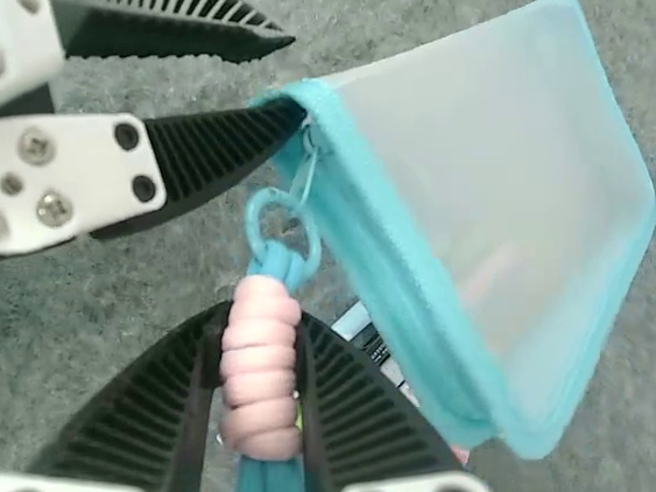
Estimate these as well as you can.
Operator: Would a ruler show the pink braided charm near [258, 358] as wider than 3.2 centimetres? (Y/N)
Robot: N
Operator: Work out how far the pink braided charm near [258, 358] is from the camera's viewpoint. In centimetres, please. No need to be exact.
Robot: approx. 11 centimetres
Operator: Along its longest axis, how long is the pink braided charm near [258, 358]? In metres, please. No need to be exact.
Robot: approx. 0.04 metres
